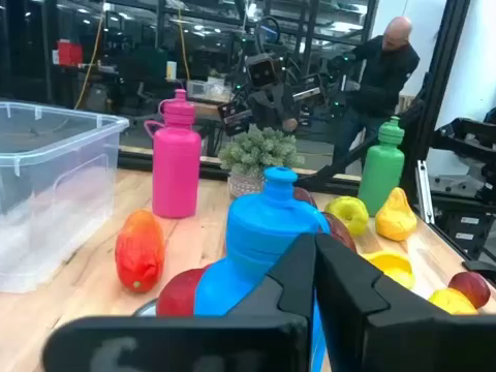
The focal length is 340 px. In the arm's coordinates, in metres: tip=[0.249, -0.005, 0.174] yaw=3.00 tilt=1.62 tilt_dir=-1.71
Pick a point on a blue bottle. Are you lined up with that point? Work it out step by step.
Blue bottle: pixel (265, 233)
Going straight down, the gripper lands: below the picture
Gap right in the picture ≈ -0.017 m
Gap up in the picture ≈ 0.014 m
Picture right, in the arm's axes = (cos(yaw), sin(yaw)) = (cos(3.00), sin(3.00)) = (-0.990, 0.141)
Picture up, in the arm's axes = (-sin(yaw), cos(yaw)) = (-0.141, -0.990)
Move = gap right × picture right + gap up × picture up = -0.017 × (-0.990, 0.141) + 0.014 × (-0.141, -0.990) = (0.015, -0.016) m
Target = tip + move = (0.249, -0.005) + (0.015, -0.016) = (0.264, -0.021) m
Length of the move = √(0.015² + (-0.016)²) = 0.022 m
Lined up (within 0.02 m)? 0.022 ≥ 0.02, so no
